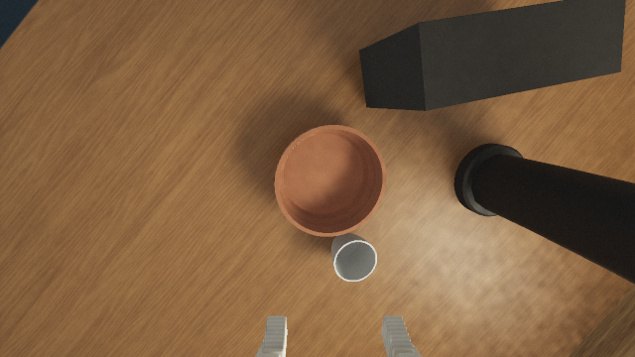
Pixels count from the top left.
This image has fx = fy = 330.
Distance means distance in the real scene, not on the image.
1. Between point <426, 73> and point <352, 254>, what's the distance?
234mm
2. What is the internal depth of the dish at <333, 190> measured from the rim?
38mm
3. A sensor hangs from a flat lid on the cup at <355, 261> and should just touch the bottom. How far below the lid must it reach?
41mm
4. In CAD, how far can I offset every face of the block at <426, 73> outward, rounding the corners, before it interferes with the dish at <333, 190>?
30mm
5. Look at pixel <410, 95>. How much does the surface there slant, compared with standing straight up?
0°
